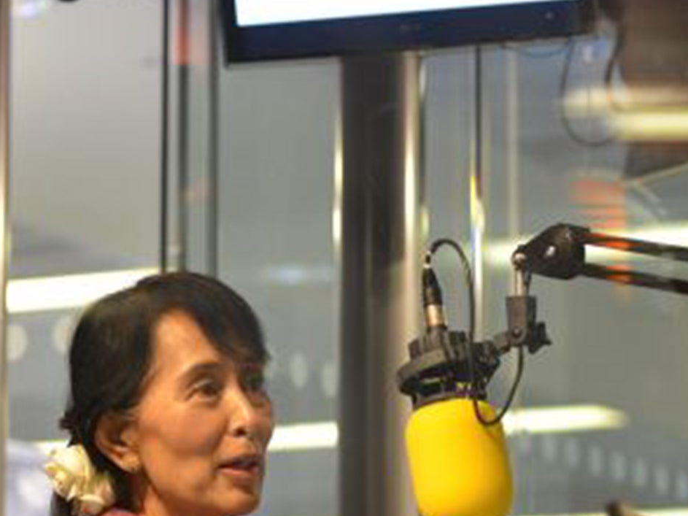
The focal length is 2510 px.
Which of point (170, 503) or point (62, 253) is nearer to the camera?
point (170, 503)

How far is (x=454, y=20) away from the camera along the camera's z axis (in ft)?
15.9

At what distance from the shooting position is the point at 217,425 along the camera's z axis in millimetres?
3386

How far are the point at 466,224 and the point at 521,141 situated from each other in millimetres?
294

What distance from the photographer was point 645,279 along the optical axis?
123 inches

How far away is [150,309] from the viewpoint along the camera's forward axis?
344 centimetres

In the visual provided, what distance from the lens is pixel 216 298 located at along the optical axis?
11.4ft

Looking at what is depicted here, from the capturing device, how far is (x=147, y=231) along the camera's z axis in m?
6.67

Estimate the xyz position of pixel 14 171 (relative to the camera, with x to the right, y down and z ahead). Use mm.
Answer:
(-868, -227, 6670)

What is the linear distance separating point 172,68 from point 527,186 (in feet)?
3.35

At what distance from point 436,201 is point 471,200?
0.29 feet

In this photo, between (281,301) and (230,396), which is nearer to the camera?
(230,396)

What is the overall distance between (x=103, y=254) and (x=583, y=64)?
53.1 inches

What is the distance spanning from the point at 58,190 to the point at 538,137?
1.28 meters

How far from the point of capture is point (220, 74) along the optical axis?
6.70 metres

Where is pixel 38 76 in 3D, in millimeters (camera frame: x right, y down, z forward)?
(-808, -480, 6690)

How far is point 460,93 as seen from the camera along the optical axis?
6378 mm

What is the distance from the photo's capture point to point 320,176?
21.5 ft

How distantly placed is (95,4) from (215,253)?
74 centimetres

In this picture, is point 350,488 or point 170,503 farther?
point 350,488

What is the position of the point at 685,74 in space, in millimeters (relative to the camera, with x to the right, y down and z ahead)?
(840, -453, 6164)
